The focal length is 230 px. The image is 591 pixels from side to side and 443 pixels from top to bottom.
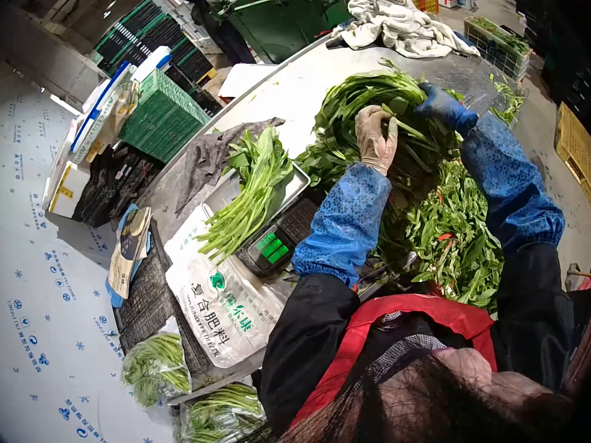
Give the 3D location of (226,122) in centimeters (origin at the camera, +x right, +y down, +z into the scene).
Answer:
(-34.5, -51.4, 105.7)

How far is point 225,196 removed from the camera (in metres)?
0.75

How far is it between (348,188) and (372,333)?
0.25m

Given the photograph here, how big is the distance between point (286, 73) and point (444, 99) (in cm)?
99.7

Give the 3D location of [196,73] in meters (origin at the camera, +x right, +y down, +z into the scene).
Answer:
(-1.307, -2.064, 2.423)

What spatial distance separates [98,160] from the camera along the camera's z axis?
1.13m

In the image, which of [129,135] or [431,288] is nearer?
[431,288]

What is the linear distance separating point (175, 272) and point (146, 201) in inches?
22.77

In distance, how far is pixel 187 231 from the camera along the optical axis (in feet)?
3.02

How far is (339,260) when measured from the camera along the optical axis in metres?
0.37

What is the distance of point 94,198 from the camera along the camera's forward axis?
1092 mm

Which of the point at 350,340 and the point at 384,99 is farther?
the point at 384,99

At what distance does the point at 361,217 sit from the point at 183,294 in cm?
74.1

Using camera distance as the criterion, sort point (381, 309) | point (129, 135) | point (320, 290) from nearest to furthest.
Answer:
point (381, 309) → point (320, 290) → point (129, 135)

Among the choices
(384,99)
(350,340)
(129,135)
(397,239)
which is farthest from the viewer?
(129,135)

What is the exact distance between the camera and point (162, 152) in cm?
128.0

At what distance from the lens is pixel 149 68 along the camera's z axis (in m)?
1.18

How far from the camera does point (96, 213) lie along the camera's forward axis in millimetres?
1181

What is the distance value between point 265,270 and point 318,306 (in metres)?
0.44

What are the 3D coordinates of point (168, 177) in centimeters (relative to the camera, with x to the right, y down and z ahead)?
(-70.2, -24.7, 110.9)

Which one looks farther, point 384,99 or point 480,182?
point 384,99

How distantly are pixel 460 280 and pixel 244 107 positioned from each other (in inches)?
47.68

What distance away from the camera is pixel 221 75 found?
263.0cm
